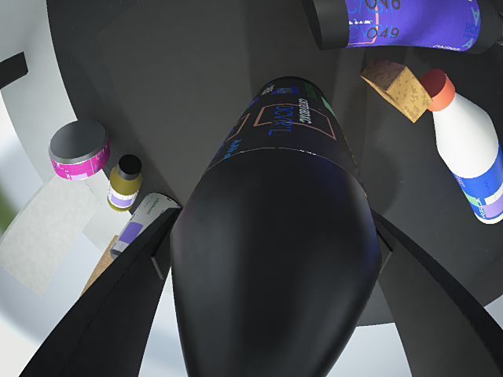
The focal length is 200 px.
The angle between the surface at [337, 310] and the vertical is 26 deg.
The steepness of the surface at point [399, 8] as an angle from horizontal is 17 deg.
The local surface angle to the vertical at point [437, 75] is 0 deg.
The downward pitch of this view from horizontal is 47 deg.
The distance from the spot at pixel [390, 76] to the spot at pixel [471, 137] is 8.1 cm.
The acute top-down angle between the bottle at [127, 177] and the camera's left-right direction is 50 deg.
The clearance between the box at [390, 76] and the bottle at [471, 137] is 0.5 cm.
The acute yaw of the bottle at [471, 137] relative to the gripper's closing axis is 25 deg.
